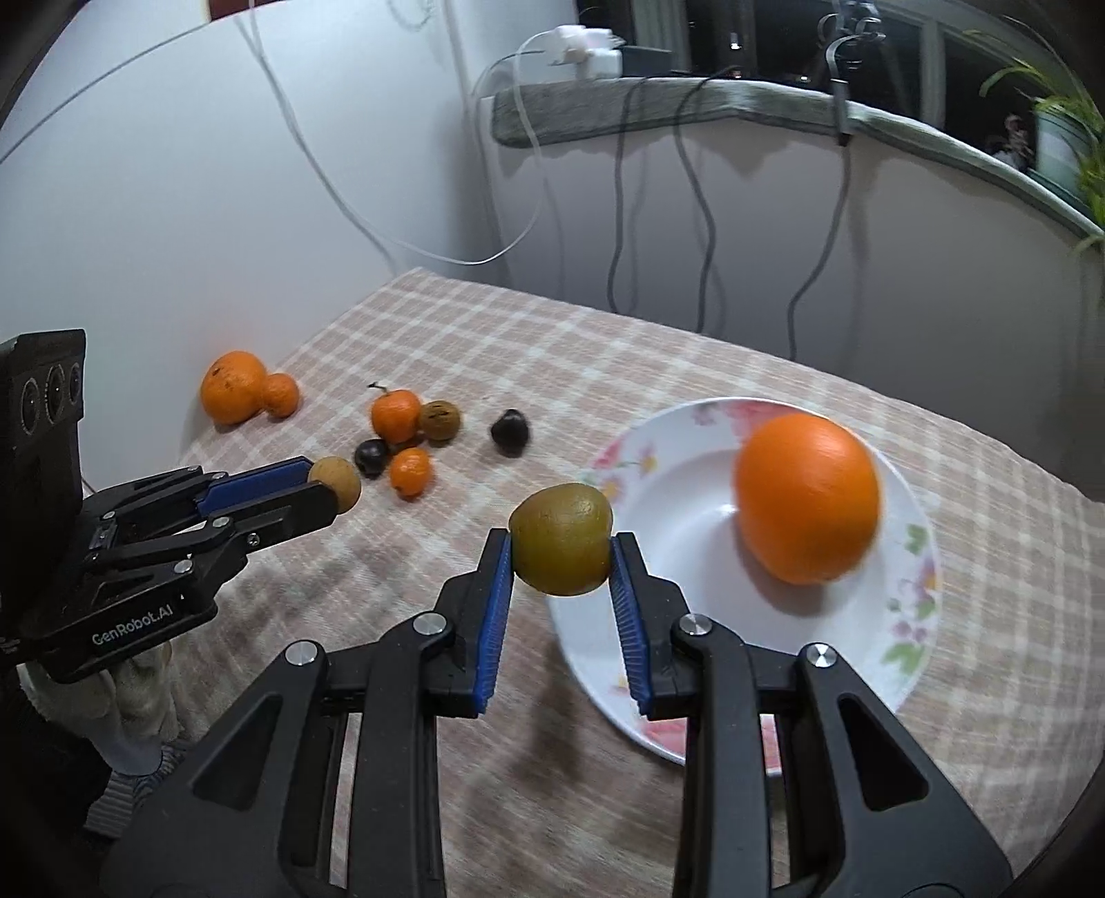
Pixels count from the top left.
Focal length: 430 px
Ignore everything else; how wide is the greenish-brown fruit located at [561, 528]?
Probably around 2.7 centimeters.
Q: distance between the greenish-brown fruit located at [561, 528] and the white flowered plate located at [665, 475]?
They're about 10.5 centimeters apart.
